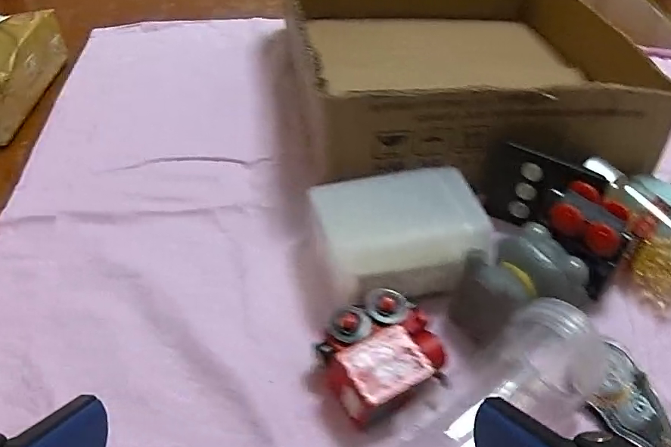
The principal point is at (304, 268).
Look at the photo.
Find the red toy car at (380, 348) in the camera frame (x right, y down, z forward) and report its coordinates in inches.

(1.5, 1.3, 9.3)

